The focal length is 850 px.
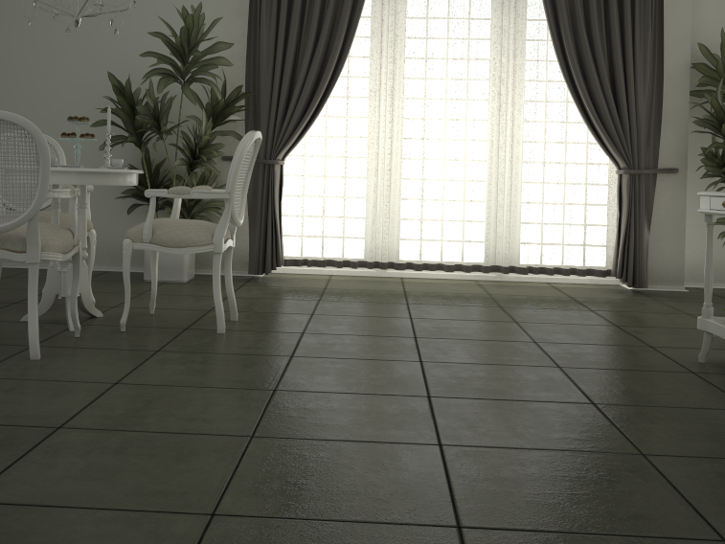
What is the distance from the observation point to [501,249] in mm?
6838

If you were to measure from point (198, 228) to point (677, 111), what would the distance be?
13.8ft

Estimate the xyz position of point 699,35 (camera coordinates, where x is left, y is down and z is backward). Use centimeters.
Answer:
(-279, -195, -694)

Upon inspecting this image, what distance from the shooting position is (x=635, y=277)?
21.6 ft

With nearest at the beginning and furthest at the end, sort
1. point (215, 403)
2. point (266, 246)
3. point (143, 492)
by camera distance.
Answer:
point (143, 492) → point (215, 403) → point (266, 246)

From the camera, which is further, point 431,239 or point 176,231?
point 431,239

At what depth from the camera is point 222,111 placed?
6.37m

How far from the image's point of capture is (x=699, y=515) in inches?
87.4

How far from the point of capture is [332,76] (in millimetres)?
6578

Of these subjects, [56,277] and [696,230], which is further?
[696,230]

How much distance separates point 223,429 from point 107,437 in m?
0.36

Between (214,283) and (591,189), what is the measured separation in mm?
3524

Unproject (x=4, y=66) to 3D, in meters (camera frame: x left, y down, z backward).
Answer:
(2.97, -1.69, -6.78)

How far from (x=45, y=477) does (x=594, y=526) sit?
1.40 meters

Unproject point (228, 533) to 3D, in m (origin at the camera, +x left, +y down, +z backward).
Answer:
(0.31, 0.59, -1.99)

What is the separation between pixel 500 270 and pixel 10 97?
4271 mm

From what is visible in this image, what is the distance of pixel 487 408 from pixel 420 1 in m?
4.39

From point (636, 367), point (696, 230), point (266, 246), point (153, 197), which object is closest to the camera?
point (636, 367)

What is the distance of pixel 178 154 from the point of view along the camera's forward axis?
269 inches

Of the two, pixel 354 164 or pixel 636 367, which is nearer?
pixel 636 367

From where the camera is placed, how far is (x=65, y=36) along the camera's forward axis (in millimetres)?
6738

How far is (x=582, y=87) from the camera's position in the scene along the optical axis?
6415 millimetres

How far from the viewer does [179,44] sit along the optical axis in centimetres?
586
